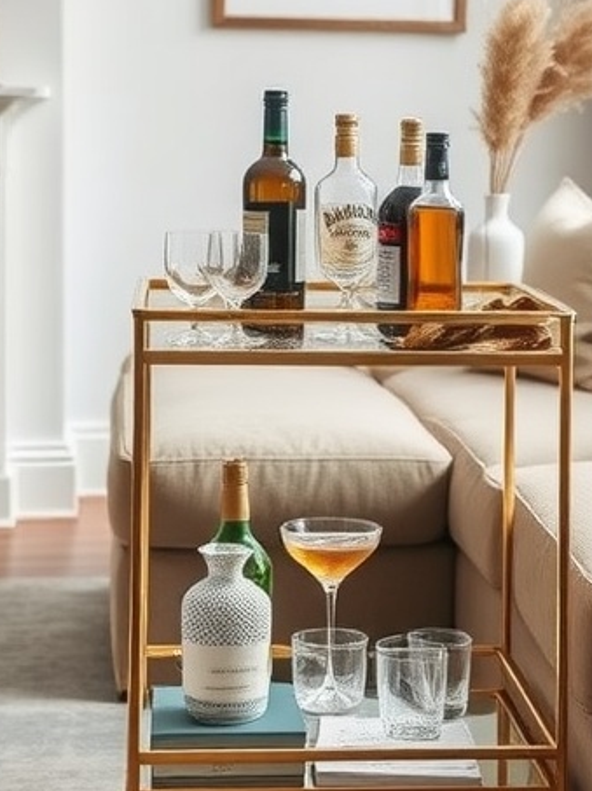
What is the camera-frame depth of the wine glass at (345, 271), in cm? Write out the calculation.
Opposite edges: (346, 201), (346, 344)
Actual size parallel to the image plane ≈ 19.2 cm
Size in pixels = 344 − 201 = 143 px
Focal length ≈ 1980 px
Distance from the camera = focal length × actual size ÷ size in pixels = 1980 × 19.2 ÷ 143 = 265.8 cm
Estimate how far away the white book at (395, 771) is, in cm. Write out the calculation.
Opposite edges: (310, 741), (472, 739)
Actual size parallel to the image plane ≈ 20.9 cm
Size in pixels = √((472 − 310)² + (741 − 739)²) = 162 px
Distance from the camera = focal length × actual size ÷ size in pixels = 1980 × 20.9 ÷ 162 = 255.4 cm
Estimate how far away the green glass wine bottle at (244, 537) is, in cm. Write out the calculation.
Opposite edges: (235, 459), (270, 597)
Actual size parallel to the image plane ≈ 19.0 cm
Size in pixels = √((270 − 235)² + (597 − 459)²) = 142 px
Distance from the camera = focal length × actual size ÷ size in pixels = 1980 × 19.0 ÷ 142 = 264.9 cm
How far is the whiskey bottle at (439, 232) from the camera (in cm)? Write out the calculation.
Opposite edges: (437, 132), (434, 311)
Actual size parallel to the image plane ≈ 23.5 cm
Size in pixels = √((437 − 434)² + (311 − 132)²) = 179 px
Distance from the camera = focal length × actual size ÷ size in pixels = 1980 × 23.5 ÷ 179 = 259.9 cm
